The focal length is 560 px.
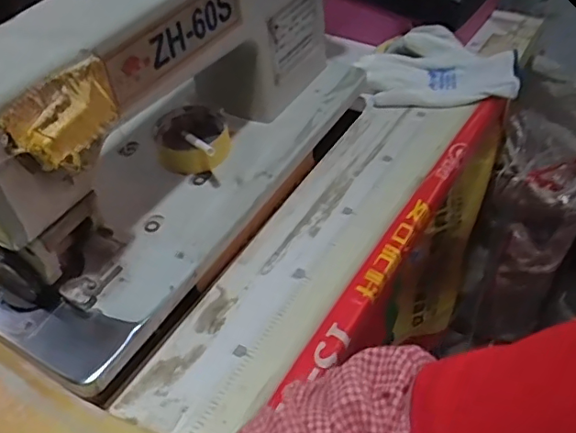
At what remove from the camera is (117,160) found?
0.636 metres

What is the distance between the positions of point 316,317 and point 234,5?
303 millimetres

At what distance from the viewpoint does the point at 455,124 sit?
2.360 ft

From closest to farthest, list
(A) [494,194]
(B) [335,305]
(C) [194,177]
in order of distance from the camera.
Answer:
(B) [335,305], (C) [194,177], (A) [494,194]

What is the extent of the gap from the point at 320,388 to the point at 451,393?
7.9 cm

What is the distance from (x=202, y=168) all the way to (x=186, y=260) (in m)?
0.116

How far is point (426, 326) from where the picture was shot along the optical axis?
1.039 metres

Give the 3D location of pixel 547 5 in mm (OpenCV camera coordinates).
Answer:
(525, -428, 1139)

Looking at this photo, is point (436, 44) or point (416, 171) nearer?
point (416, 171)

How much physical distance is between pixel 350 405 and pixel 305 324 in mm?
242

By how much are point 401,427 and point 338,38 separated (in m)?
0.714

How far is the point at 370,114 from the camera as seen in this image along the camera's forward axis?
749mm

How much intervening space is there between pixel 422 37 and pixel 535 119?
0.306 metres

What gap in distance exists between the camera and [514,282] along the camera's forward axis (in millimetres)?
1051

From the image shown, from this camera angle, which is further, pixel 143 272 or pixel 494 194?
pixel 494 194

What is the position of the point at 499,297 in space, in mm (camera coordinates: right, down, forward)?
(454, 174, 1207)

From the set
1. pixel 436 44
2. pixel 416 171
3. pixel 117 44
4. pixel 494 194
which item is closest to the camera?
pixel 117 44

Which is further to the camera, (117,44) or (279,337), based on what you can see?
(279,337)

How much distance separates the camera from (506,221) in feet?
3.179

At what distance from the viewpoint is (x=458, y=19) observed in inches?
31.45

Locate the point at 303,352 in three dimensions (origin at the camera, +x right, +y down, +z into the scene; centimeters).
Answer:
(1.3, 12.0, 49.4)

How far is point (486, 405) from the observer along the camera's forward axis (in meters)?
0.267

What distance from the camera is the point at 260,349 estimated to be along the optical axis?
19.76 inches
